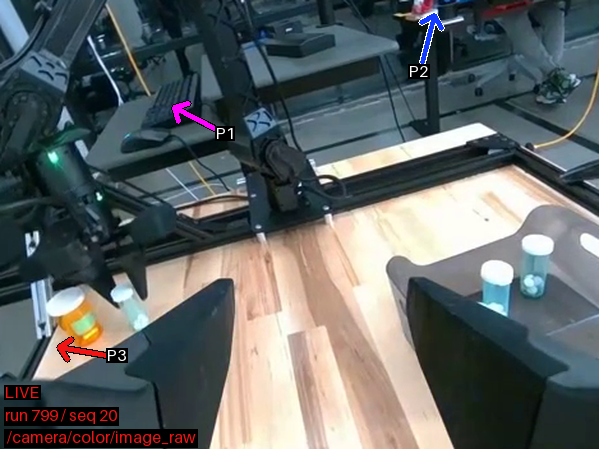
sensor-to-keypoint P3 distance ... 51.8 centimeters
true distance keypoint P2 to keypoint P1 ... 175.6 centimeters
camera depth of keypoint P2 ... 219.7 centimeters
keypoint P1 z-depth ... 103.3 centimeters
